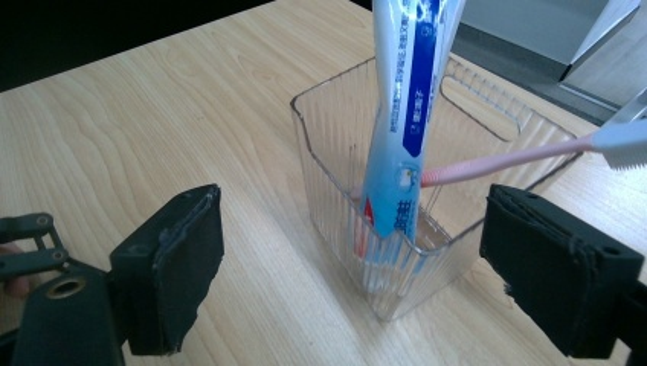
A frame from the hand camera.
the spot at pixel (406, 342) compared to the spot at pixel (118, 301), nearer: spot at pixel (118, 301)
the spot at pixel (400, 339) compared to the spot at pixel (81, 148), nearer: spot at pixel (400, 339)
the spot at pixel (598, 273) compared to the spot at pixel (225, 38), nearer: spot at pixel (598, 273)
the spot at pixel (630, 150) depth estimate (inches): 5
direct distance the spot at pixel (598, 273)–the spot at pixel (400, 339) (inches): 6
